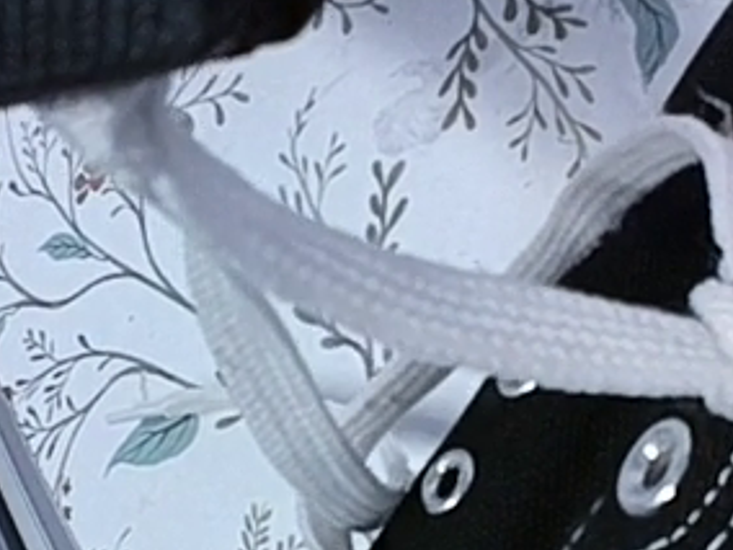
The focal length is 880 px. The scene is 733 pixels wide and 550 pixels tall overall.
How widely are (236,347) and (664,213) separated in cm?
5.0

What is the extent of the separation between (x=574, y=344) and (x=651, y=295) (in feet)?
0.116

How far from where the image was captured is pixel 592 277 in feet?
0.340

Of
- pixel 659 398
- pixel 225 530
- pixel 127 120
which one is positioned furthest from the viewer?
pixel 225 530

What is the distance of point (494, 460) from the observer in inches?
4.04

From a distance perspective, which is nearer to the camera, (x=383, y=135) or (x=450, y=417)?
(x=450, y=417)

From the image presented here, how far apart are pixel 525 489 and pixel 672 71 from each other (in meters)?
0.089

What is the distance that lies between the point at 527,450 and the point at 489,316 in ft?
0.131

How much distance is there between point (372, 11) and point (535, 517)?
142 millimetres

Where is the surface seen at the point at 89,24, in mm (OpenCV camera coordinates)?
(-15, -14, 45)

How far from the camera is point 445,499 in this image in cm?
10.5

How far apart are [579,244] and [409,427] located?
62 millimetres

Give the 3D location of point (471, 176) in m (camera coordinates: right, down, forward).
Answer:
(0.020, -0.019, 0.168)

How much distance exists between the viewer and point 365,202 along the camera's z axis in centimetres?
18.3

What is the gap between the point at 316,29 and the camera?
8.39 inches

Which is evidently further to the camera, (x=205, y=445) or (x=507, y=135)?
(x=205, y=445)

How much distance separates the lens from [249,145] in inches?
8.37

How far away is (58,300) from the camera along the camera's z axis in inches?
9.58

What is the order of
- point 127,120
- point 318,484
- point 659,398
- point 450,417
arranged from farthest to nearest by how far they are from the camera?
point 450,417, point 318,484, point 659,398, point 127,120

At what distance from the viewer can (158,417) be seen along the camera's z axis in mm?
200

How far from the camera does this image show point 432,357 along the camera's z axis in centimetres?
6.5

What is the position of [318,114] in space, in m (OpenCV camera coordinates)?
(-0.011, -0.037, 0.201)

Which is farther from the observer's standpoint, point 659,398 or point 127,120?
point 659,398
